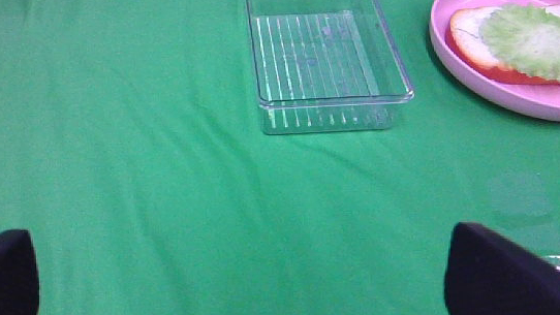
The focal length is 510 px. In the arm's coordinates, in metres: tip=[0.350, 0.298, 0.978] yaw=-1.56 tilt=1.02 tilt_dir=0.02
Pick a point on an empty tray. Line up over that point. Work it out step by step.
Empty tray: at (395, 58)
Going straight down, the gripper lands: below the image
Gap right in the image ~ 0.142 m
Gap up in the image ~ 0.284 m
Image right, in the arm's axes = (cos(yaw), sin(yaw)) = (cos(-1.56), sin(-1.56)) = (0.011, -1.000)
Image up, in the arm's axes = (-sin(yaw), cos(yaw)) = (1.000, 0.011)
Move = gap right * image right + gap up * image up = 0.142 * (0.011, -1.000) + 0.284 * (1.000, 0.011) = (0.286, -0.139) m
New position = tip + move = (0.350, 0.298) + (0.286, -0.139) = (0.636, 0.159) m
Distance to move = sqrt(0.286**2 + (-0.139)**2) = 0.318 m
Lined up already (within 0.02 m)? 0.318 >= 0.02, so no
